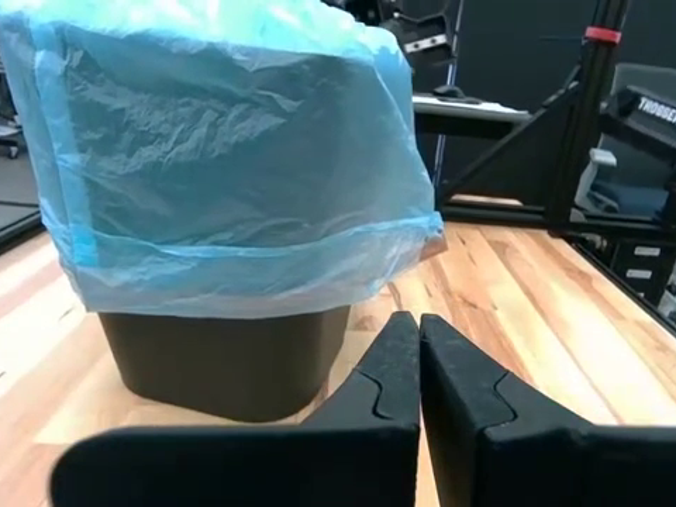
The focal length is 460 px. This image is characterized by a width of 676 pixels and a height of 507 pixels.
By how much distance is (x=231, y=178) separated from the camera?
21.7 centimetres

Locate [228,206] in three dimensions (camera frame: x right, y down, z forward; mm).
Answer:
(-51, -22, 223)

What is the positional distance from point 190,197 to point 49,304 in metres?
0.267

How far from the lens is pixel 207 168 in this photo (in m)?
0.214

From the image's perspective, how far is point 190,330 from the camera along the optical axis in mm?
281

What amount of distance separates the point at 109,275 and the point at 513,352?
321 mm

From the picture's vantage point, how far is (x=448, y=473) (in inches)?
3.02

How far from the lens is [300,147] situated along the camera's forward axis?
0.214 m

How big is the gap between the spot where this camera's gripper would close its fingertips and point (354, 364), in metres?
0.267

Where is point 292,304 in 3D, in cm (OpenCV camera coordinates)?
(-2.4, 2.7, 24.7)

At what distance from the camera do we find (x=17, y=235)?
1.716 feet

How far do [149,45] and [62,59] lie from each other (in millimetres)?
35

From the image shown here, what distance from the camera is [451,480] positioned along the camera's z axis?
0.075 metres

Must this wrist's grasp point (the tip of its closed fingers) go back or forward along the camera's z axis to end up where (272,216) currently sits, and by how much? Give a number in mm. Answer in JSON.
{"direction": "forward", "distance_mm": 119}

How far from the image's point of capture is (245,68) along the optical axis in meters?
0.197

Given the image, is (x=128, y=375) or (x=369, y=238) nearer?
(x=369, y=238)

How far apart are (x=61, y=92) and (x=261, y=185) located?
0.088m

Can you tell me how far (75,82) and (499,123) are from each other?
1.224 metres

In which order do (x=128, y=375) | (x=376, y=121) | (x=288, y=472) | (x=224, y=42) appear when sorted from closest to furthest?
(x=288, y=472), (x=224, y=42), (x=376, y=121), (x=128, y=375)

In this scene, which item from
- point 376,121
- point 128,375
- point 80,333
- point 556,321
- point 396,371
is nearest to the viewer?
point 396,371

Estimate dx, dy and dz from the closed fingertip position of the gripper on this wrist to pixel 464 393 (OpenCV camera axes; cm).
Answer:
(-0.2, 0.1, -4.1)

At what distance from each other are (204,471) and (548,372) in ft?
1.289

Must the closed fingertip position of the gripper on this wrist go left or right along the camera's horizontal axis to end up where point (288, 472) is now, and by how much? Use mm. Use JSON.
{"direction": "left", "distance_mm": 25}

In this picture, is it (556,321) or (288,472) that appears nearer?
(288,472)

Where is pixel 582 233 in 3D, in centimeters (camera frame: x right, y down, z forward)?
(41.3, -3.5, 73.3)

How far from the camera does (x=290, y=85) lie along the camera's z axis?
201 mm

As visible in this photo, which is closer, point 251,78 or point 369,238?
point 251,78
